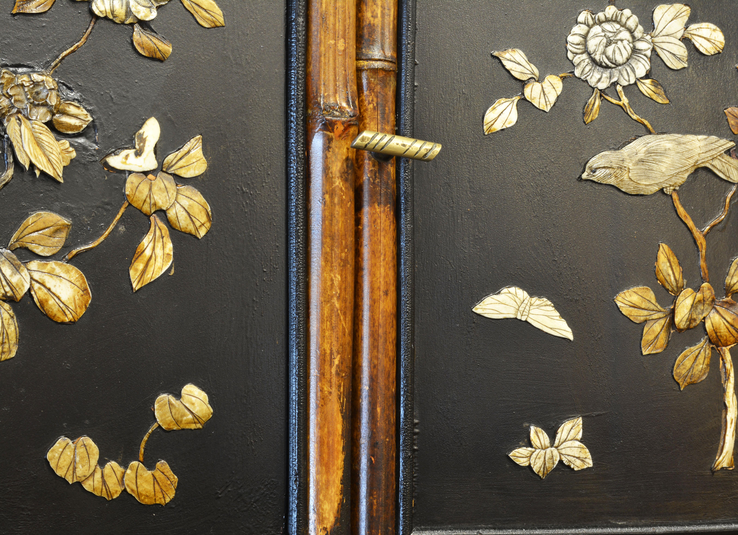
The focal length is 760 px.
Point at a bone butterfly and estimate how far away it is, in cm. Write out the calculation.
Position in the image: (524, 311)
Opposite edges: (483, 299), (570, 329)
Apparent span = sqrt((570 - 483)^2 + (329 - 299)^2) = 92 px
Real span ≈ 5.1 cm
Distance from the camera = focal length * real span / apparent span = 760 * 5.1 / 92 = 42.1 cm
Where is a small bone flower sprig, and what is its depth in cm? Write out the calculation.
Position in the image: (556, 452)
Opposite edges: (511, 458), (582, 443)
Apparent span = sqrt((582 - 511)^2 + (458 - 443)^2) = 73 px
Real span ≈ 4.0 cm
Distance from the camera = focal length * real span / apparent span = 760 * 4.0 / 73 = 41.6 cm
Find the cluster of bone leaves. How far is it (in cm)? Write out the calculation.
Position in the image: (136, 473)
Opposite edges: (70, 483), (212, 414)
Apparent span = sqrt((212 - 70)^2 + (483 - 414)^2) = 158 px
Real span ≈ 7.6 cm
Distance from the camera = focal length * real span / apparent span = 760 * 7.6 / 158 = 36.6 cm
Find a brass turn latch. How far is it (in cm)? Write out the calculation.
Position in the image: (395, 146)
Opposite edges: (353, 141), (438, 152)
Apparent span = sqrt((438 - 353)^2 + (152 - 141)^2) = 86 px
Real span ≈ 4.4 cm
Distance from the camera = focal length * real span / apparent span = 760 * 4.4 / 86 = 38.9 cm
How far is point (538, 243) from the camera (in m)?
0.425
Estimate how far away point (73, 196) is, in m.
0.363
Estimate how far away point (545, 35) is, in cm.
42.7
